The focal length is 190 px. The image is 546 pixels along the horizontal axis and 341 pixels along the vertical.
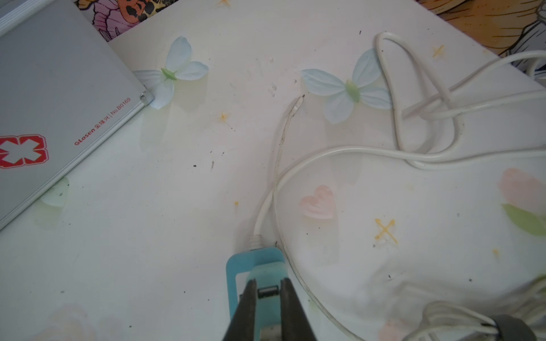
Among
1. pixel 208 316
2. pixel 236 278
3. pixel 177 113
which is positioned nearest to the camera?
pixel 236 278

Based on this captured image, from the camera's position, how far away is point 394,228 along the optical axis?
187mm

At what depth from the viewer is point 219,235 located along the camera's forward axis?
194 mm

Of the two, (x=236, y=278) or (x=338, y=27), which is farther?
(x=338, y=27)

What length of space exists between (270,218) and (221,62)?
20.8 centimetres

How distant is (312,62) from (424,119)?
146mm

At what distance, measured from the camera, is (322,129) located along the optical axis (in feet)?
0.730

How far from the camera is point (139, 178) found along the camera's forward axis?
21.8cm

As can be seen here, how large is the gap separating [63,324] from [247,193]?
0.678 feet

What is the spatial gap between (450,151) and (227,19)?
330 millimetres

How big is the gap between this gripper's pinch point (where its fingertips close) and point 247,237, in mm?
99

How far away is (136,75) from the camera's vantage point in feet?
0.857

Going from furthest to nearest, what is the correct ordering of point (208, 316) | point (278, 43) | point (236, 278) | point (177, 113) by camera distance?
point (278, 43), point (177, 113), point (208, 316), point (236, 278)

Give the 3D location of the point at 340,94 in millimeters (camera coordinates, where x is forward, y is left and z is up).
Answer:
(235, -89, 96)

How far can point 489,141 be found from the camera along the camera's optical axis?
0.207 meters

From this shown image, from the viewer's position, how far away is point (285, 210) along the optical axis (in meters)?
0.197

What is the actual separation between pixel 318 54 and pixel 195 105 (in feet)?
0.570

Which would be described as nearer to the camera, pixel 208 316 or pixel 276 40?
pixel 208 316

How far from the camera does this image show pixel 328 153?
0.697 ft

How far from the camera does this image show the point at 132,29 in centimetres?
28.9

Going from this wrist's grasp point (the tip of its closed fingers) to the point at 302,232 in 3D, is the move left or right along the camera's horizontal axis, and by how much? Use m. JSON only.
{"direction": "right", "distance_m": 0.034}

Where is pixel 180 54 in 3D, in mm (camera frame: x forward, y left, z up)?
(269, 124, 163)

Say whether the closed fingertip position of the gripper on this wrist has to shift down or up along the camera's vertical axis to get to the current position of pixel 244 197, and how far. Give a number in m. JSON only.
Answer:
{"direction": "up", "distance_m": 0.031}

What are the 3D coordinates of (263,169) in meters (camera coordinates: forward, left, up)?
(0.212, 0.005, 0.008)

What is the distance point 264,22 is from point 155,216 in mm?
284

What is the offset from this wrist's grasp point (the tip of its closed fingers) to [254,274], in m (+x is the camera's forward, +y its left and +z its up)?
(0.022, 0.009, -0.004)

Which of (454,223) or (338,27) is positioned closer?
(454,223)
